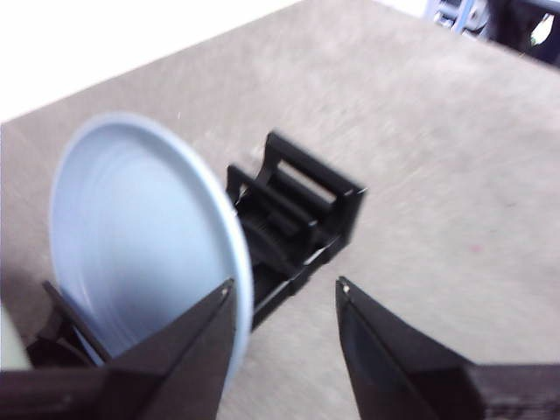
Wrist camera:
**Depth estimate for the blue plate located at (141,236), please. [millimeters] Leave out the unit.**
281

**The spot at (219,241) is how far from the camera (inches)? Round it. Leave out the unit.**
9

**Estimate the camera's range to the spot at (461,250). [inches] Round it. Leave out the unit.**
16

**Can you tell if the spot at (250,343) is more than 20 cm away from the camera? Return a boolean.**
true

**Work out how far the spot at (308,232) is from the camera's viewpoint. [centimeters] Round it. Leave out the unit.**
34

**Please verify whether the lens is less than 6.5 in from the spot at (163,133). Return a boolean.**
false

